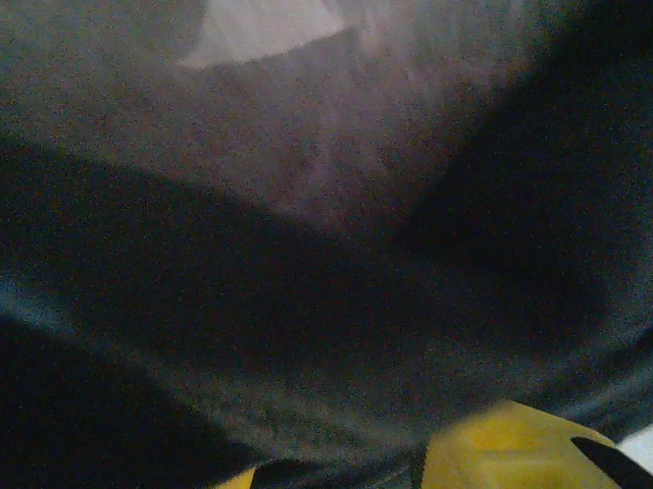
Depth reading at the surface at <432, 462>? Use centimeters. Reply in plain English.
The scene depth at the surface at <432, 462> is 7 cm.
Depth of the surface at <494, 456> from the viewer? Use centimeters. Reply in plain English.
The surface at <494, 456> has a depth from the camera of 6 cm.
Determine whether the surface at <552, 473> is positioned at a distance of less than 8 cm from the camera. Answer yes or no.
Yes
From the viewpoint of this shot, is the surface at <454, 474> under 2.7 cm away? Answer yes or no.
No
Tell me how far into the scene the surface at <488, 427> sits, measured from the camera. Use centimeters. Reply in plain English.
Seen from the camera, the surface at <488, 427> lies at a depth of 7 cm.
how far apart the surface at <552, 473> and the surface at <432, 462>
Use centimeters. Reply in plain English.
The direct distance between the surface at <552, 473> and the surface at <432, 462> works out to 2 cm.
